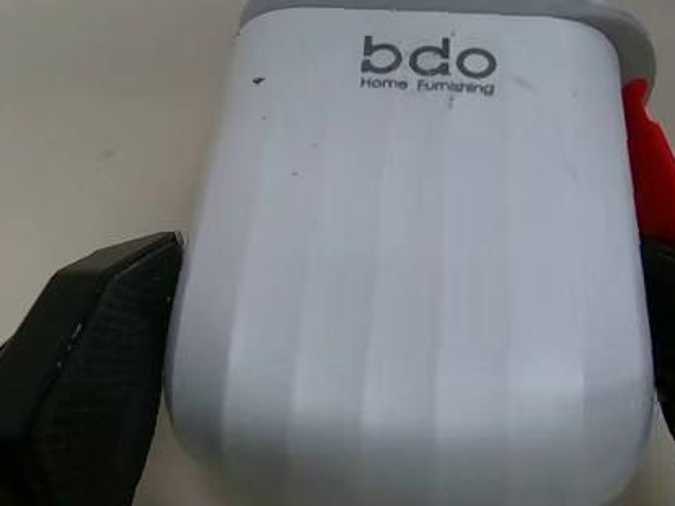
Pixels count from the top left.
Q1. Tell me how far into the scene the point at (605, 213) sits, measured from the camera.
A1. 81 mm.

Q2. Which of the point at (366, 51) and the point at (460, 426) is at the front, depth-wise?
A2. The point at (460, 426).

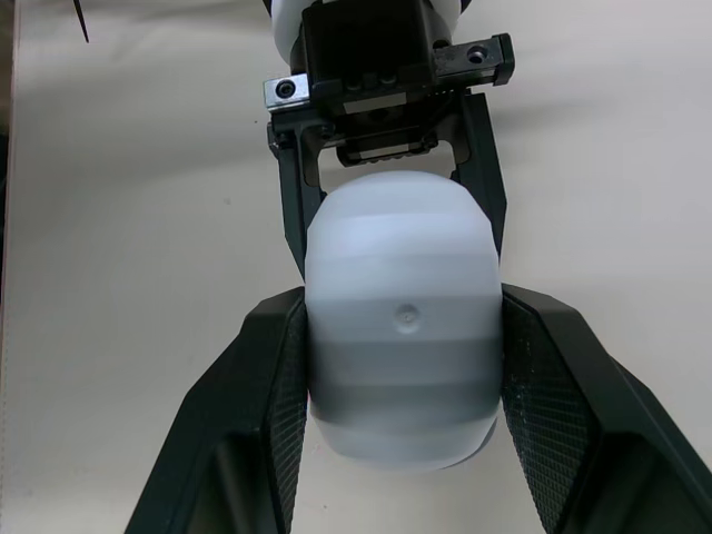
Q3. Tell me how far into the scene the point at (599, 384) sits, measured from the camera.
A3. 61 mm.

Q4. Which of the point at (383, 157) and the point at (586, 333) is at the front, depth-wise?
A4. The point at (586, 333).

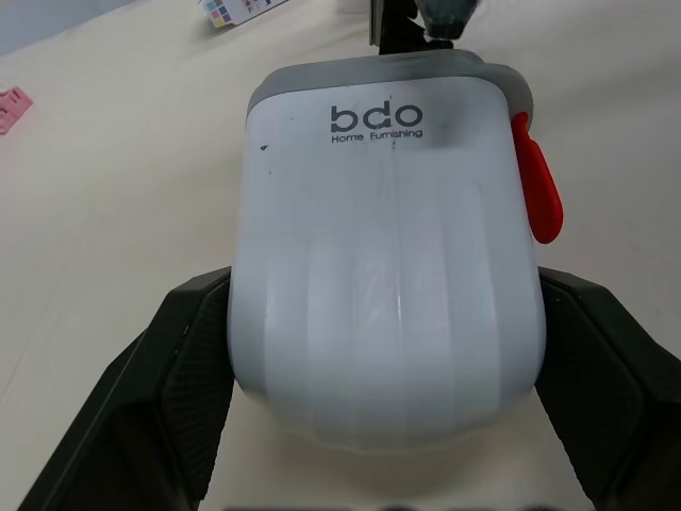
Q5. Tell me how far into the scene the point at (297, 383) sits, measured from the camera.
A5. 72 mm.

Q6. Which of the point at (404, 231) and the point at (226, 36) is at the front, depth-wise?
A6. The point at (404, 231).

